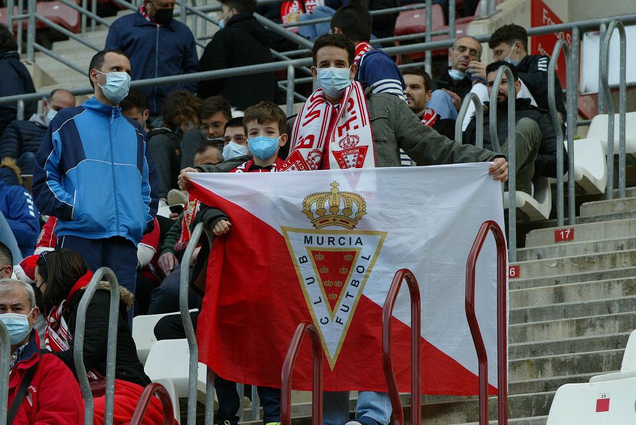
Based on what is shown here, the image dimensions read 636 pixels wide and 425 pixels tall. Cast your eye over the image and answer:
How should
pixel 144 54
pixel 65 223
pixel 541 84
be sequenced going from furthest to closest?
pixel 144 54 → pixel 541 84 → pixel 65 223

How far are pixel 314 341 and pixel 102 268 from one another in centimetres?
112

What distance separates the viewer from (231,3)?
23781 millimetres

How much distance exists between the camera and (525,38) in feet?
65.1

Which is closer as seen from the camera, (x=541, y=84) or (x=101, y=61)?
(x=101, y=61)

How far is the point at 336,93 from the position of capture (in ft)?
43.0

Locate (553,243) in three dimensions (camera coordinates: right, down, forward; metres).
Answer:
(1.64, 0.22, 17.67)

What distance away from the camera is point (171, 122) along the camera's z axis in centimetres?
2203

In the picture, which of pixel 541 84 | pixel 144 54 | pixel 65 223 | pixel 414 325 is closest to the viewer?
pixel 414 325

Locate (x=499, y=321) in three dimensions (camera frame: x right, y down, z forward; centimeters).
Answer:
(83, 50, 1156)

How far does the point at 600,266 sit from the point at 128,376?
4.19 meters

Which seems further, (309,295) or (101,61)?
(101,61)

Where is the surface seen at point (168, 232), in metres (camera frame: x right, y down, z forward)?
(-1.11, 0.15, 18.69)

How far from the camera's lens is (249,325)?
12719 mm

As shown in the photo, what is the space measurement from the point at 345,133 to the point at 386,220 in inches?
24.8

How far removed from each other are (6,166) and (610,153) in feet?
16.1

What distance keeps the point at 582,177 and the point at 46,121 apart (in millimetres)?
6236

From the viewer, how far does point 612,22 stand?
18875 millimetres

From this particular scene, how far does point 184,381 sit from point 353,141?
2413 millimetres

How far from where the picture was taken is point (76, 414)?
11.9 metres

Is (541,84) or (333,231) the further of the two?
(541,84)

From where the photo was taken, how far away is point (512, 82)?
1778 centimetres

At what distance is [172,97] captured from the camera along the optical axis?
72.8 ft
